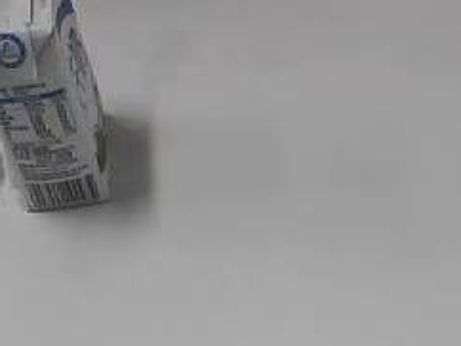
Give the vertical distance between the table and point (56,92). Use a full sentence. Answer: Point (56,92) is 6.9 centimeters above the table.
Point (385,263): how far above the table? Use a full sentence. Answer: Relative to the table, the height of point (385,263) is 0.0 centimeters.
